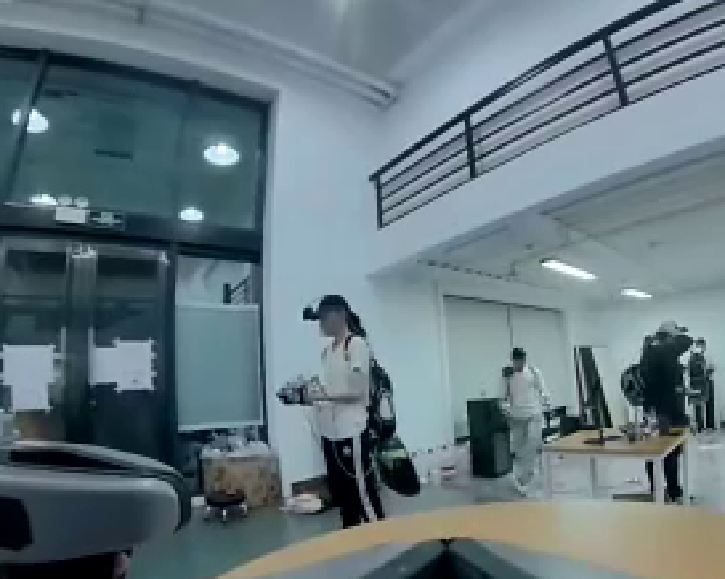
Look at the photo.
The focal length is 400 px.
Query: Which has the lower depth value, the surface at [420, 320] or the surface at [173, 237]?
Result: the surface at [173, 237]
Query: For this photo, is the surface at [614, 14] or the surface at [484, 317] closer to the camera?
Result: the surface at [614, 14]
Query: How far into the scene is the surface at [266, 402], counting from the camera, in m?
Result: 3.60 meters
Query: Estimate the camera's range to the surface at [189, 293]. (in m)
Result: 3.63 meters
Query: How far do you reckon the surface at [484, 317] is from the surface at [266, 402], in m?
Result: 2.63 meters
